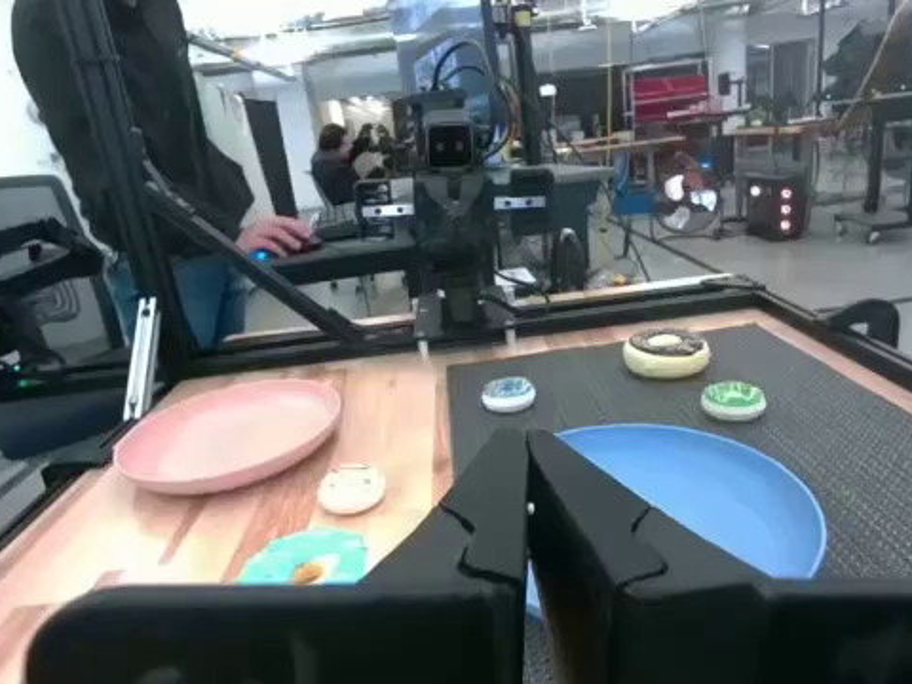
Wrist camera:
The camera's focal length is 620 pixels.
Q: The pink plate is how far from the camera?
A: Around 22.6 inches
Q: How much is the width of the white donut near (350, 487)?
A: Around 1.9 inches
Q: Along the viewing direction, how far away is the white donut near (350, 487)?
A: Around 17.7 inches
